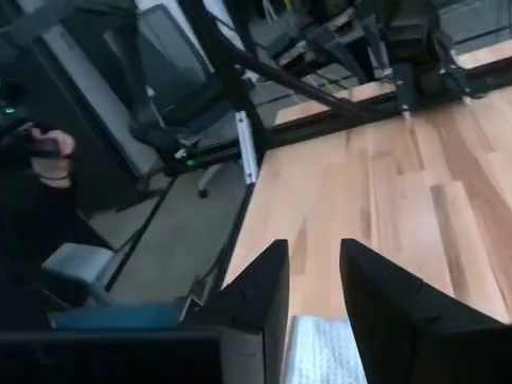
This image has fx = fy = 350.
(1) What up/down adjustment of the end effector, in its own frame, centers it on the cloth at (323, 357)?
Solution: It's 0.231 metres down in the gripper's frame.
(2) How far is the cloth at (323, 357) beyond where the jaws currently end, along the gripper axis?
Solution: It's 0.182 metres.
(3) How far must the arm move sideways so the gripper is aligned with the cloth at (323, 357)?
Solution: Should be 0.028 metres to the right.
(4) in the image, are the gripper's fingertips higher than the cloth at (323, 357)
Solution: Yes.
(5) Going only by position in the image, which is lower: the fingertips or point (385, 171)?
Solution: The fingertips are lower in the image.
